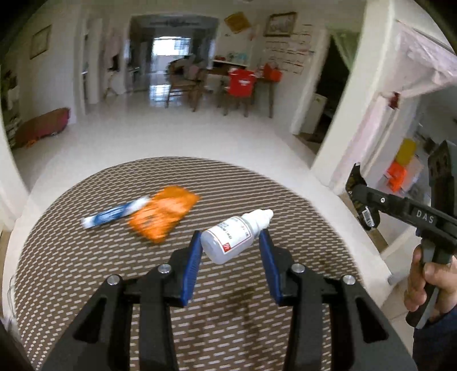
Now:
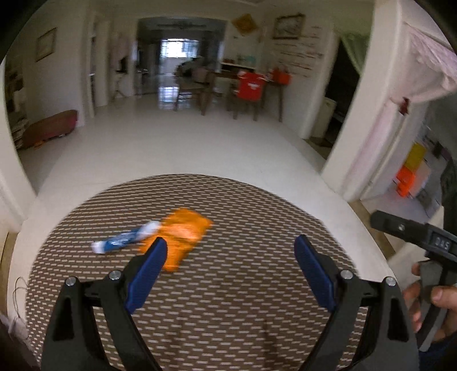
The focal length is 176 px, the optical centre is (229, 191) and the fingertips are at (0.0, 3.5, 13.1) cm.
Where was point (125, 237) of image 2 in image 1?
[114, 212]
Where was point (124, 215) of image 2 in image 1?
[114, 193]
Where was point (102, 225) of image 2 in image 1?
[93, 203]
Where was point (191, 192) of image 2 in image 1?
[182, 172]
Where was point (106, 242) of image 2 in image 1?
[96, 217]
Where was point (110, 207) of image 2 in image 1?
[102, 187]
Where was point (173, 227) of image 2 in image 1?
[162, 202]
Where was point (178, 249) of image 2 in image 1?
[166, 221]
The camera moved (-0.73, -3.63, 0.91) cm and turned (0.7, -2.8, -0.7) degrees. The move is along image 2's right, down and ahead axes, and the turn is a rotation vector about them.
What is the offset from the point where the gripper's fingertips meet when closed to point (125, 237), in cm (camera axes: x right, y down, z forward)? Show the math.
Same point in image 1: (114, 212)
Lens distortion: too large to triangulate
Depth by eye ≈ 22.4 cm
Right of the camera ≈ -15.7 cm
Down from the camera ≈ 7.0 cm
Offset = (right, down, depth) − fingertips = (-15.7, 7.0, 22.4) − (0.0, 3.5, 13.1) = (-15.7, 3.5, 9.3) cm
Between the fingers? no
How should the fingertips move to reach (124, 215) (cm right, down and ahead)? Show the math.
Same point in image 1: (114, 193)
Lens distortion: too large to triangulate
Depth by eye ≈ 25.6 cm
Right of the camera ≈ -17.8 cm
Down from the camera ≈ 4.1 cm
Offset = (right, down, depth) − fingertips = (-17.8, 4.1, 25.6) − (0.0, 3.5, 13.1) = (-17.8, 0.6, 12.5) cm
Between the fingers? no
